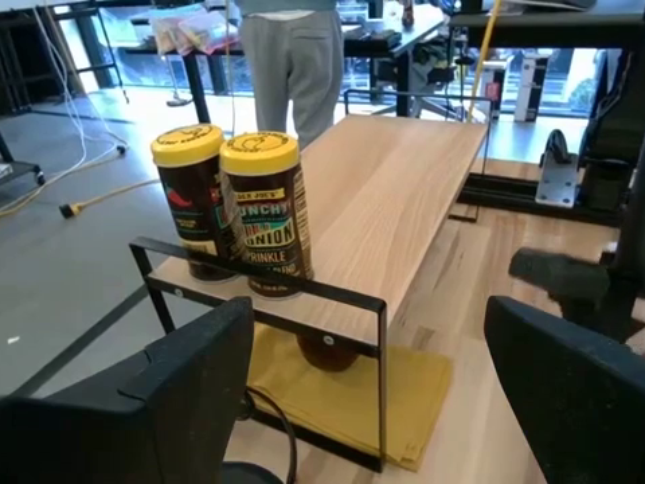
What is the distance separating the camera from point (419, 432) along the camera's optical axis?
0.367m

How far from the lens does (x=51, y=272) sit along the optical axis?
1954mm

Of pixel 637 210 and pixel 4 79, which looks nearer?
pixel 637 210

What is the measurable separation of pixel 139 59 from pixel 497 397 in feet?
13.927

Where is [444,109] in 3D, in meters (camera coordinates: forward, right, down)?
(2.565, 0.716, -0.779)

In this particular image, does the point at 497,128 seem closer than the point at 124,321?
No

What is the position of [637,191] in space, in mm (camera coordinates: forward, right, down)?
(265, 194, -31)

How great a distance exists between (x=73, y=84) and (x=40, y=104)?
1.145 feet

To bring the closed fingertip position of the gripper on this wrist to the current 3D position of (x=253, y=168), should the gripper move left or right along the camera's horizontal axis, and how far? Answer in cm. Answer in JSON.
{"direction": "left", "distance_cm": 5.1}

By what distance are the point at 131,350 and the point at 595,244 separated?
57.57 inches

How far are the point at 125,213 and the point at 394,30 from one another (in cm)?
164.5

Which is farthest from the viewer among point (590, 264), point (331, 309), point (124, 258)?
point (124, 258)

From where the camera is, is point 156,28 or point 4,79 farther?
point 4,79

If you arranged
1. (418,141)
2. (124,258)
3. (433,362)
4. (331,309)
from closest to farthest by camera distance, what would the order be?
1. (331,309)
2. (433,362)
3. (418,141)
4. (124,258)

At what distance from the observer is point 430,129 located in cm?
56.2

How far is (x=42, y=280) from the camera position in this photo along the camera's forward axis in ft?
6.267

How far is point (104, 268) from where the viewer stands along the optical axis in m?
1.955

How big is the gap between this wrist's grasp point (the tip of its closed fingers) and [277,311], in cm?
19.9

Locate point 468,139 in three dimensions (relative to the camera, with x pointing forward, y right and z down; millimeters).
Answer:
(528, 177, -125)

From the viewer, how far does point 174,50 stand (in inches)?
84.67

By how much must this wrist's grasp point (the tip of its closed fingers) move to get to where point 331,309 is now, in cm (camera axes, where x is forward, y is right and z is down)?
(18.9, -0.4, 2.6)

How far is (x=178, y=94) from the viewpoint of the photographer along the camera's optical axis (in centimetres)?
379.7

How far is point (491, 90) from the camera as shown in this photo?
3097 millimetres

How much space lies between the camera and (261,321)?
1.019 ft

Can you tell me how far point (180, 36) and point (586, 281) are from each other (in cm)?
225.1

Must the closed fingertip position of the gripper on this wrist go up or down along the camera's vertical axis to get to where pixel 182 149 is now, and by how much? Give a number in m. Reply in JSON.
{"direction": "up", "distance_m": 0.078}

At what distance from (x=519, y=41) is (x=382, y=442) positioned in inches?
35.74
